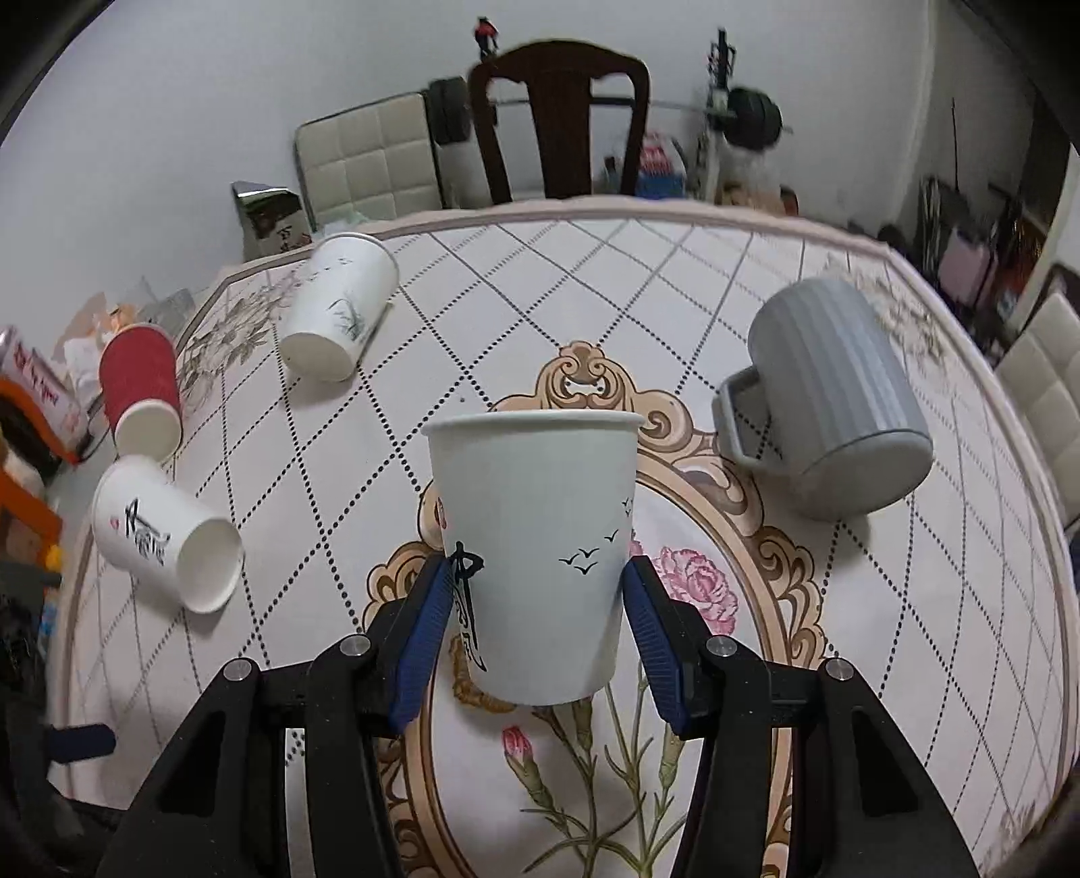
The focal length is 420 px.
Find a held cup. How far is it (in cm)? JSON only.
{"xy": [532, 548], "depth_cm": 10.0}
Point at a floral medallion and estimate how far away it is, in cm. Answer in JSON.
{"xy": [742, 540], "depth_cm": 17.7}
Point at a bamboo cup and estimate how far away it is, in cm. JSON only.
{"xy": [337, 304], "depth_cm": 22.1}
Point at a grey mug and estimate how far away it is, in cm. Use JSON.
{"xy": [838, 399], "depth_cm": 13.9}
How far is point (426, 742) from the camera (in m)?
0.138
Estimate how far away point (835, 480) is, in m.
0.143
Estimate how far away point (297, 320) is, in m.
0.213
